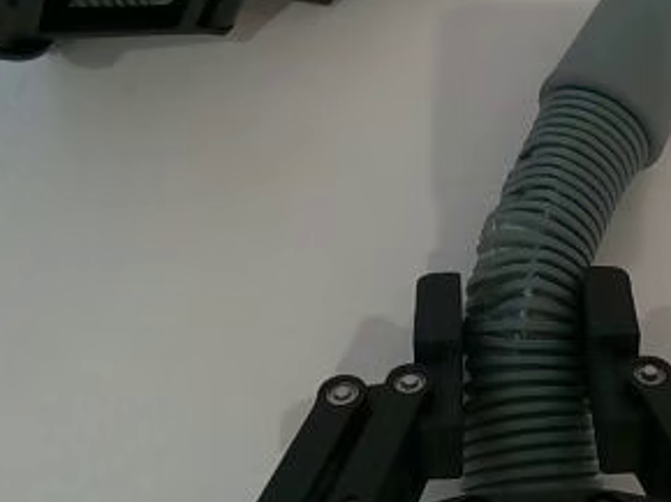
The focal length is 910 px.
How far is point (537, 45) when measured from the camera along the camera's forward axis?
19.0cm

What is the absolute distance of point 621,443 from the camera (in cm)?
14.4

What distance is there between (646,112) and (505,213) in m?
0.034

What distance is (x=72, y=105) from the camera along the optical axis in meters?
0.208

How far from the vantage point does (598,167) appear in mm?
164

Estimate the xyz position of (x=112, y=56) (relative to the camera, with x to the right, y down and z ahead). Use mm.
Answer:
(-49, -43, 210)

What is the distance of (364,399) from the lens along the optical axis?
14.8 centimetres

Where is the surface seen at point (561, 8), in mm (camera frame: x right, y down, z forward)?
(49, -53, 191)

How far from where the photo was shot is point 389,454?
13.9 cm

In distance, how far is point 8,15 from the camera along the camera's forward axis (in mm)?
157

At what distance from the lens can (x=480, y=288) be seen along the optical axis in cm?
16.2

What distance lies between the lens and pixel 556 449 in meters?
0.152

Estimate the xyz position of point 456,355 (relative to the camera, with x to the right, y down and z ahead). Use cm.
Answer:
(2.1, 1.8, 15.5)
